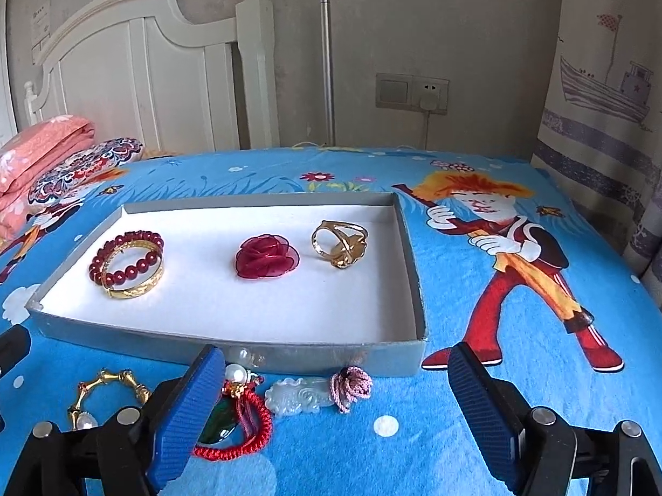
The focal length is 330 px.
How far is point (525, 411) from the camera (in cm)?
7.0
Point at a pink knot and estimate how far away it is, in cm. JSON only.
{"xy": [350, 389], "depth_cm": 15.5}
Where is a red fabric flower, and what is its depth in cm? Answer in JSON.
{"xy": [266, 256], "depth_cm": 23.5}
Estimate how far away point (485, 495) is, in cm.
11.5
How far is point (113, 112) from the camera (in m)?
0.917
